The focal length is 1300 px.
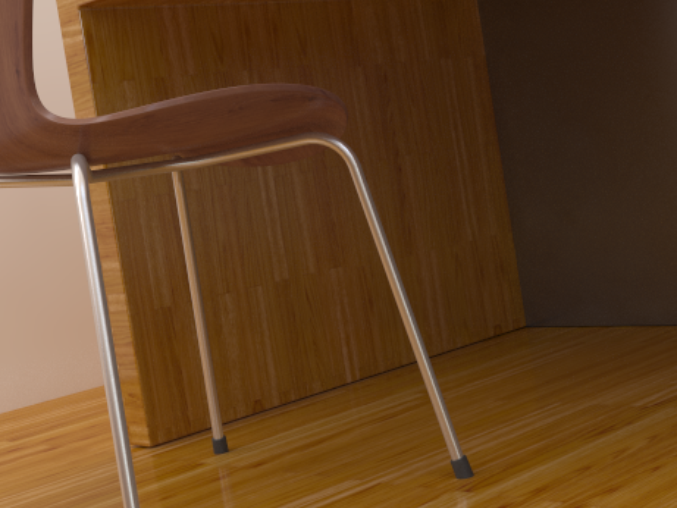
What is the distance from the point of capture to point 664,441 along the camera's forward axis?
127cm

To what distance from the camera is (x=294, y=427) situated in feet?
5.44

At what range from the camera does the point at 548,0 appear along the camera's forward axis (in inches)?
78.5

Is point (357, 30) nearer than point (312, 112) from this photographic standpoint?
No

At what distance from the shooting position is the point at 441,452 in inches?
54.8

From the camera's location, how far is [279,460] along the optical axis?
149 centimetres

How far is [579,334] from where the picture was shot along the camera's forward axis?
1.99 metres

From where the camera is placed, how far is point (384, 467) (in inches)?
54.1

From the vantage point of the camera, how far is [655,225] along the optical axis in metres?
1.91

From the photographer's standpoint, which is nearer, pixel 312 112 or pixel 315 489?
pixel 312 112

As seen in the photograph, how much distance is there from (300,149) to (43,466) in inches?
23.7

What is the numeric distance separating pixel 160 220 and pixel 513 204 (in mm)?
661

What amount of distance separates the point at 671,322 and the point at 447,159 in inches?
17.0

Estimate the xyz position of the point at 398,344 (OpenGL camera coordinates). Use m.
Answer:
(0.09, -0.14, -1.96)

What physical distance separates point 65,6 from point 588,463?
2.88 feet

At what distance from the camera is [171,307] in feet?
5.61

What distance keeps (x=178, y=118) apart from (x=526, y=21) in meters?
1.04

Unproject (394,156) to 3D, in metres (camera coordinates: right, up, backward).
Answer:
(0.08, 0.15, -1.97)

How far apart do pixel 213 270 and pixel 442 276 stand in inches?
16.7

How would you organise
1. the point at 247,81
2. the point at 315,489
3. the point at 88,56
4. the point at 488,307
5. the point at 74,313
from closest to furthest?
the point at 315,489 → the point at 88,56 → the point at 247,81 → the point at 488,307 → the point at 74,313

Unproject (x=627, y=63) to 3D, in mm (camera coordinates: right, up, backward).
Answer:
(431, 283, -1901)

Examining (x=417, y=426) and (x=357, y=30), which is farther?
(x=357, y=30)

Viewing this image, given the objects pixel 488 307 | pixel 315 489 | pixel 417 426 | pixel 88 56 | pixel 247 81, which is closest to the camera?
pixel 315 489
